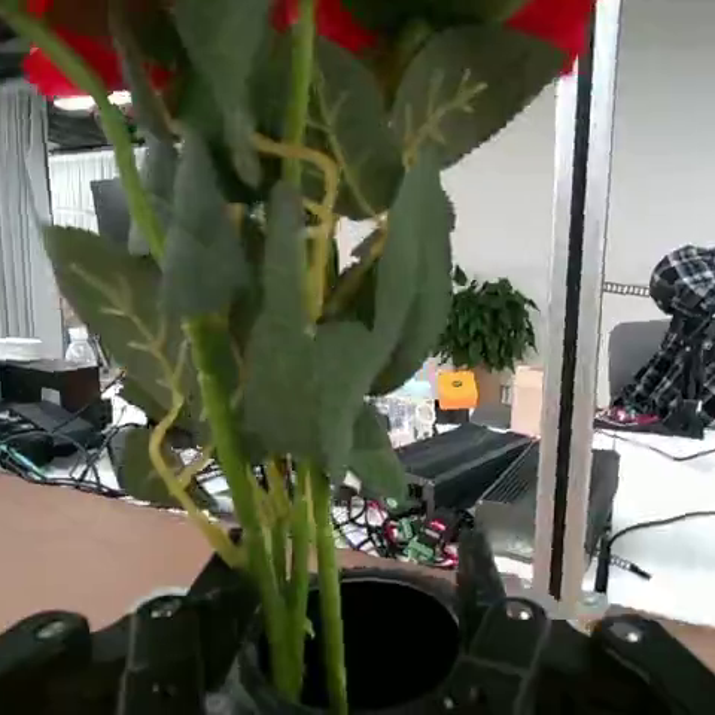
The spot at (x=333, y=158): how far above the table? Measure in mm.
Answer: 320 millimetres.
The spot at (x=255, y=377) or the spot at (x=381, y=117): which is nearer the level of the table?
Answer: The spot at (x=255, y=377).
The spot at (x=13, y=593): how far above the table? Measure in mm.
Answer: 0 millimetres.
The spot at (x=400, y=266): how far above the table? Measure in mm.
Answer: 298 millimetres.
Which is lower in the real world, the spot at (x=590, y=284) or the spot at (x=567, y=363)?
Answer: The spot at (x=567, y=363).
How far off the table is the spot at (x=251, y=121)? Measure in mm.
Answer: 324 millimetres.
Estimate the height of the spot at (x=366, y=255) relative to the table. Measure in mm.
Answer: 300 millimetres.
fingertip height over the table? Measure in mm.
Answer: 222 millimetres.
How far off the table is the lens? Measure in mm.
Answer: 298 millimetres.
